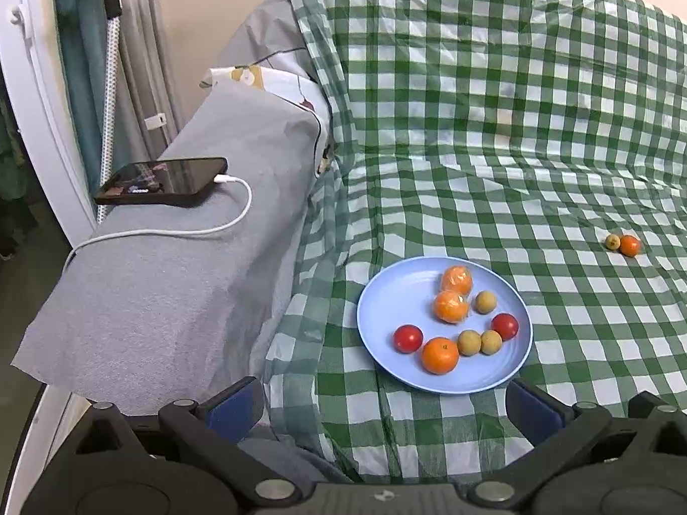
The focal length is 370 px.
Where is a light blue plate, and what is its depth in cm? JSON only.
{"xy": [398, 296], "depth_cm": 45.1}
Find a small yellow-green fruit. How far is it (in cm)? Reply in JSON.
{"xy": [491, 339], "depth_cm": 39.4}
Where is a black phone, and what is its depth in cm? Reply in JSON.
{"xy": [167, 181], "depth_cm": 32.7}
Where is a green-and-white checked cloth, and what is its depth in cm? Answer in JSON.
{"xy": [516, 115], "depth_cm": 68.5}
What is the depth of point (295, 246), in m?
0.502
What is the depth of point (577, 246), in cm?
54.5
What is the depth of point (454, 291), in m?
0.437
